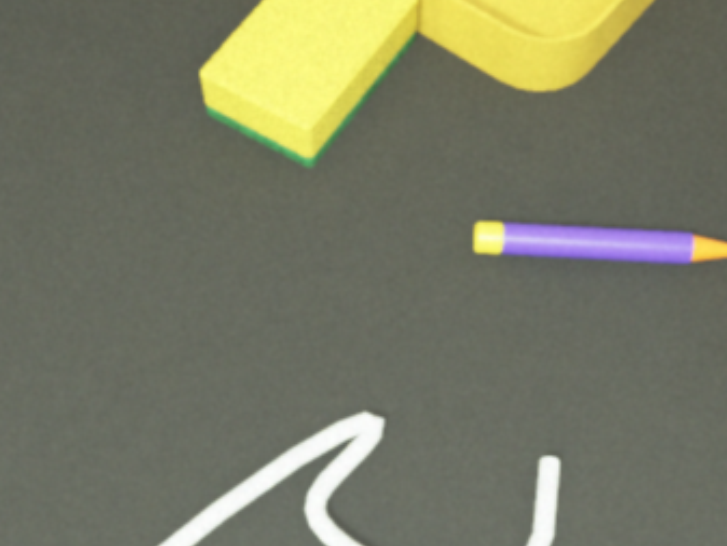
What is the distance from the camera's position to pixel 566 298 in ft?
1.531

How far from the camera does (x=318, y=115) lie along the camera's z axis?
1.573ft

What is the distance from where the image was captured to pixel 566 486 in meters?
0.425

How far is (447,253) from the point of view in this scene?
47.7cm

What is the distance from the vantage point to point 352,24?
19.80 inches

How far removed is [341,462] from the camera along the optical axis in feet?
1.386

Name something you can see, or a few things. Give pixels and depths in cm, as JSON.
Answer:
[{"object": "sponge", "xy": [309, 57], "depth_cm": 49.4}, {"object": "marker", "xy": [598, 242], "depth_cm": 46.7}]

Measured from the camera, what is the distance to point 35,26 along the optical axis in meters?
0.540
